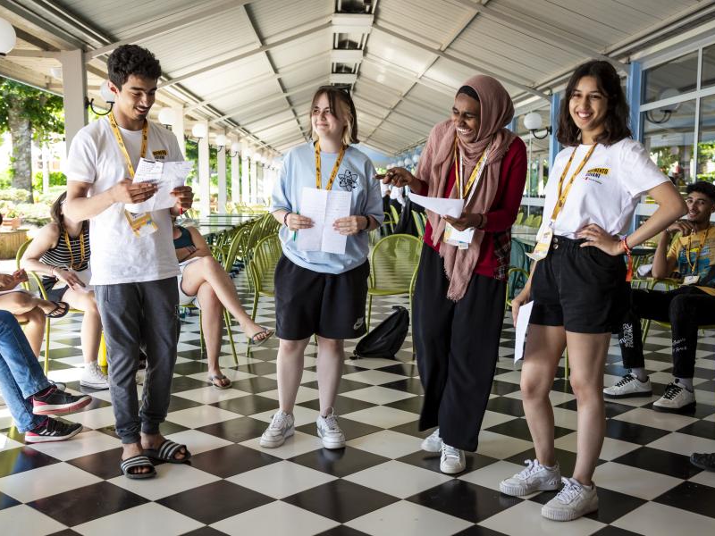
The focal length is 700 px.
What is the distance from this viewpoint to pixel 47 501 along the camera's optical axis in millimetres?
2532

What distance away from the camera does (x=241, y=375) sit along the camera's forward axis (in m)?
4.46

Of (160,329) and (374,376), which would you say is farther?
(374,376)

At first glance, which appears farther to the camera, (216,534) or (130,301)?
(130,301)

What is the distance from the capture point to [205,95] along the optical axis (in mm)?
13383

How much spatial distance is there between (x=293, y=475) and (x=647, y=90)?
290 inches

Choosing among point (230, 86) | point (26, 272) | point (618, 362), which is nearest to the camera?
point (26, 272)

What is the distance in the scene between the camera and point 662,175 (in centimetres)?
225

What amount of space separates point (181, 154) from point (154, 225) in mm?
439

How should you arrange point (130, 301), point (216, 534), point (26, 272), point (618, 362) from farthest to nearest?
point (618, 362), point (26, 272), point (130, 301), point (216, 534)

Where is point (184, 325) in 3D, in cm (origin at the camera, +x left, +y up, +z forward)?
(153, -51, 623)

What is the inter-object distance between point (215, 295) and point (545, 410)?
2343mm

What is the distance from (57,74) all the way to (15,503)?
23.1 feet

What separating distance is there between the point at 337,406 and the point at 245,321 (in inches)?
28.0

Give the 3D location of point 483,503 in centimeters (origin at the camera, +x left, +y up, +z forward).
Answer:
(-46, -86, 256)

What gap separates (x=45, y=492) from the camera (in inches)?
103

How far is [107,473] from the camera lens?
2810 mm

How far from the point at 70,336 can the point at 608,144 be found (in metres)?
4.67

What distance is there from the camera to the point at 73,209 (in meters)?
2.57

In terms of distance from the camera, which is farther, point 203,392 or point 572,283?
point 203,392

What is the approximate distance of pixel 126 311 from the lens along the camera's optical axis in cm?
272

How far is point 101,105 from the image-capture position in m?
13.8

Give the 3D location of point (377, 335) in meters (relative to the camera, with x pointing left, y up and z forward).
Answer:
(-0.14, -0.48, 5.00)
